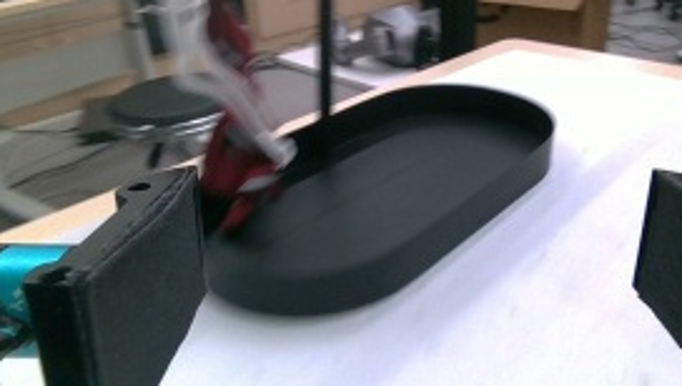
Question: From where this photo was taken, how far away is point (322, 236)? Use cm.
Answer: 34.3 cm

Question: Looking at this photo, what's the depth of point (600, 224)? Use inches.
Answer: 13.1 in

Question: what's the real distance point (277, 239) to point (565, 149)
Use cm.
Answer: 24.1 cm

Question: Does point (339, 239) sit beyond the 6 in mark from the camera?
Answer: yes

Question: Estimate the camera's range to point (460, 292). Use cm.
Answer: 29.0 cm

